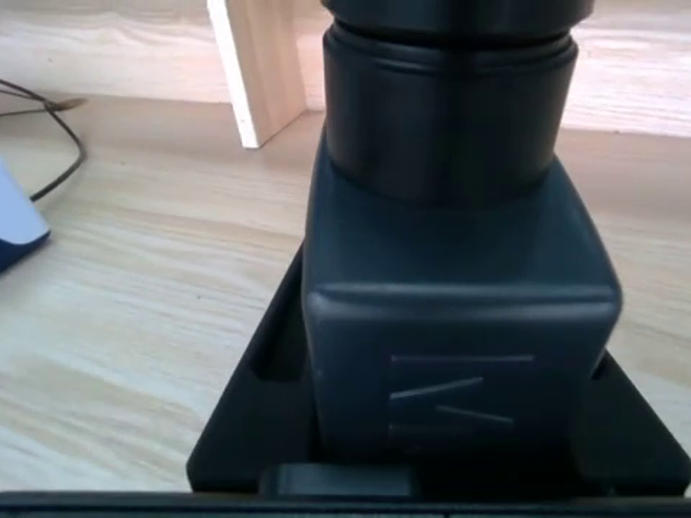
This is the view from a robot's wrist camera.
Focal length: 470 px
- How far away from the viewer does the dark bottle seen at (452, 301) sit? I need it in mm. No need to be exact.
- 55 millimeters
- How distant is the point at (143, 478) from the dark bottle seen at (452, 301)? I need it in mm. No need to be exact.
- 204 millimeters
- Depth estimate for the point at (278, 397), please. I need it in mm. No need to be exact.
- 78 millimeters
- What distance is the point at (419, 130) from the camera at? I need it in mm. No need to be exact.
- 60 millimeters
- Let me know the depth of the point at (17, 276). I need it in mm. No need to be exact.
- 345 millimeters
- How much further away from here is the point at (684, 144) than the point at (143, 478)? I need it in mm. No need to be exact.
- 153 millimeters
- closer to camera: the point at (680, 406) or the point at (258, 38)?
- the point at (680, 406)
- Judging from the image, how far is the point at (17, 276) from the point at (680, 406)? I need it in mm. No need to be exact.
- 401 millimeters
